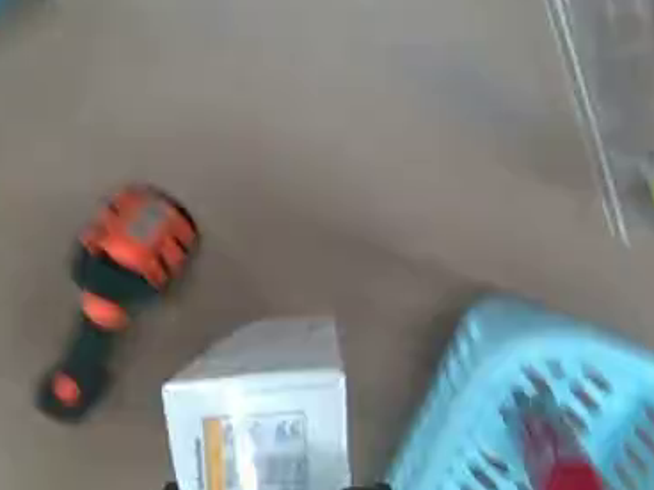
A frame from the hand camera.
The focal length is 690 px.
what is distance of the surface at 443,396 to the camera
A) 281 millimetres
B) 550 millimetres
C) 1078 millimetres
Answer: B
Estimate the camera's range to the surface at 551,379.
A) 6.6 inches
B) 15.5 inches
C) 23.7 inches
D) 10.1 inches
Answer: C
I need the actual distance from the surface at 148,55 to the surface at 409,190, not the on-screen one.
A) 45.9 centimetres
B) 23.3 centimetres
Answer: B
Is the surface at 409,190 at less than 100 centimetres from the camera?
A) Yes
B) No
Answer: A
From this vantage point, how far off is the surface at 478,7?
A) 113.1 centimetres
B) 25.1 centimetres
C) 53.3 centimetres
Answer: C
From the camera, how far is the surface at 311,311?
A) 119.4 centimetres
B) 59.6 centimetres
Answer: B
